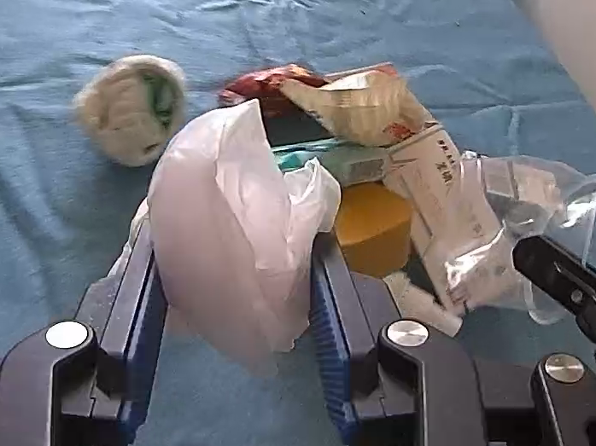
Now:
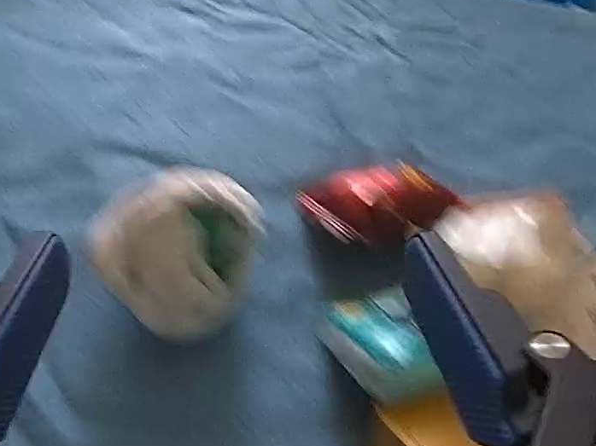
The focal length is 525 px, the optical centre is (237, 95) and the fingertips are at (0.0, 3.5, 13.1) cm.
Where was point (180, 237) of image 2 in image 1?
[136, 93]
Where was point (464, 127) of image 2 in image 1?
[349, 53]
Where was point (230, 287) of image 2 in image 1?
[171, 131]
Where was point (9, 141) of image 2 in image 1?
[10, 57]
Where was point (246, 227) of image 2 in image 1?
[181, 94]
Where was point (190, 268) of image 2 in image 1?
[143, 115]
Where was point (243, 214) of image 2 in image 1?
[179, 87]
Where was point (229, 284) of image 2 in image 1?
[170, 129]
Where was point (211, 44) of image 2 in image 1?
out of view
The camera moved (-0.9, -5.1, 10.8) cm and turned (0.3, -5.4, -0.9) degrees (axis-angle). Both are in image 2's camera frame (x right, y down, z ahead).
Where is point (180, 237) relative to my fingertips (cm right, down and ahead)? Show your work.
Same point in image 1: (136, 93)
Lens distortion: small
With the camera's turn undone = (136, 93) rotated by (-0.3, 5.4, 0.9) degrees = (187, 95)
Parallax in y = 95 - 237 = -142 px
Pixels from centre = 95 - 95 = 0 px
Depth = (focal length * move down - pixels from centre * move ahead) / parallax = (525 * (-5.1) - 0 * 10.8) / (-142) = (-2677.5 - 0) / (-142) = -2677.5 / (-142) = 18.9 cm
Right of the camera ~ -2.1 cm
Down from the camera ~ 5.3 cm
From the fingertips = (right, down, depth) - fingertips = (-2.1, 5.3, 18.9) - (0.0, 3.5, 13.1) = (-2.1, 1.8, 5.8) cm
If I closed now, would that point be between the fingertips? no
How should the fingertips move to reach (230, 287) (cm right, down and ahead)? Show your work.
Same point in image 1: (171, 131)
Lens distortion: small
With the camera's turn undone = (171, 131) rotated by (-0.3, 5.4, 0.9) degrees = (220, 133)
Parallax in y = 133 - 287 = -154 px
Pixels from centre = 133 - 95 = 38 px
Depth = (focal length * move down - pixels from centre * move ahead) / parallax = (525 * (-5.1) - 38 * 10.8) / (-154) = (-2677.5 - 410.4) / (-154) = -3087.9 / (-154) = 20.1 cm
Right of the camera ~ -0.2 cm
Down from the camera ~ 7.7 cm
From the fingertips = (right, down, depth) - fingertips = (-0.2, 7.7, 20.1) - (0.0, 3.5, 13.1) = (-0.2, 4.2, 7.0) cm
If I closed now, would that point be between the fingertips? no
